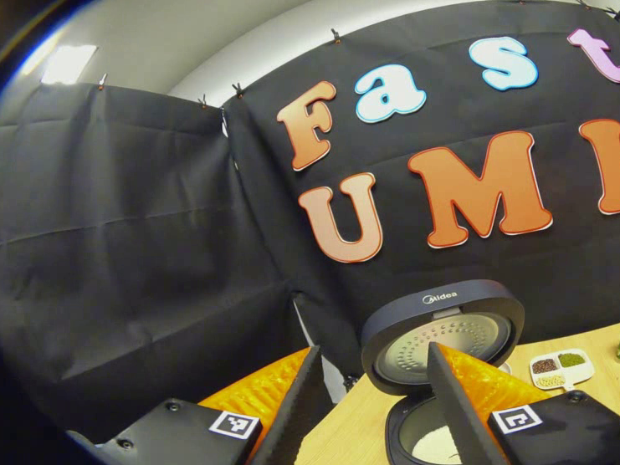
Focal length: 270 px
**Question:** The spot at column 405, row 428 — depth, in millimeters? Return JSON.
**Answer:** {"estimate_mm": 286}

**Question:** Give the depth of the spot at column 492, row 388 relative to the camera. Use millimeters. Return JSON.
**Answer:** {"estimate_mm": 73}

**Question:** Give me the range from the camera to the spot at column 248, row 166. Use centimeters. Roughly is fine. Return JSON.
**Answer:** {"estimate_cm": 112}

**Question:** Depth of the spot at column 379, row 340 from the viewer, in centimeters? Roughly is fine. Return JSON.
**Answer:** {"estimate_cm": 28}

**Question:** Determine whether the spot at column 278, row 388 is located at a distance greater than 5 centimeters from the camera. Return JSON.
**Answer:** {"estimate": true}

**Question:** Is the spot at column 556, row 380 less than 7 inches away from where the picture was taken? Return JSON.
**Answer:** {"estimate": false}

